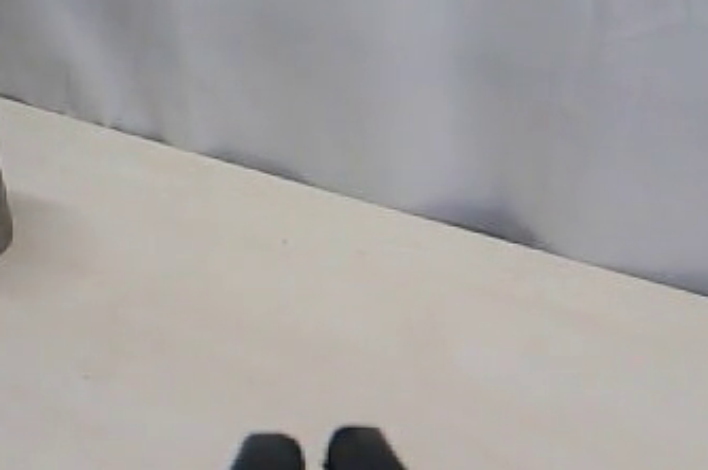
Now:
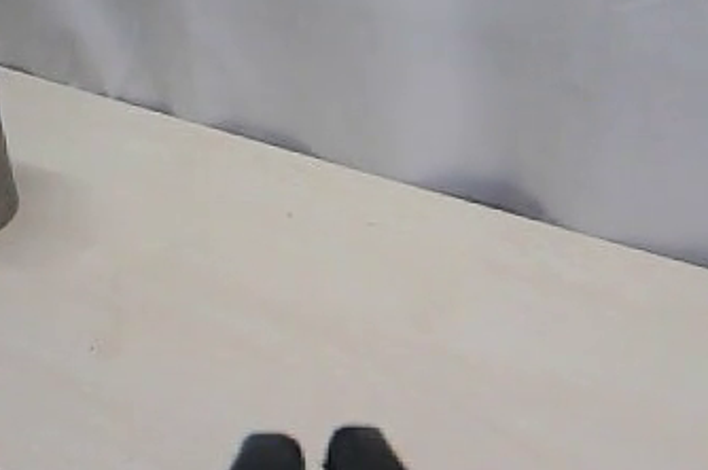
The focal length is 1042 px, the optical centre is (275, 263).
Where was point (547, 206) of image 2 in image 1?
[540, 233]
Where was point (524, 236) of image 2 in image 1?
[518, 263]
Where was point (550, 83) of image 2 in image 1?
[541, 112]
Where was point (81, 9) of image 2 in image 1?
[77, 40]
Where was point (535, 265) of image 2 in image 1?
[528, 292]
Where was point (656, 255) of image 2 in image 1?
[648, 281]
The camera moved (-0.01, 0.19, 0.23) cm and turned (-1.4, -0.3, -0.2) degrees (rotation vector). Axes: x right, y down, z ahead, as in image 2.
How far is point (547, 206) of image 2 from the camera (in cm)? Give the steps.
Same point in image 1: (540, 233)
Lens distortion: small
Without the rotation = (540, 233) rotated by (1.4, 0.3, 0.2) degrees = (546, 208)
Shift in y = 208 - 206 = 2 px, too small to triangulate
Depth ≈ 68.0 cm
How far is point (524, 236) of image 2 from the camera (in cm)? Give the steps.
Same point in image 1: (518, 263)
Lens distortion: small
Without the rotation = (518, 263) rotated by (1.4, 0.3, 0.2) degrees = (524, 238)
Shift in y = 238 - 236 = 2 px, too small to triangulate
Depth ≈ 66.7 cm
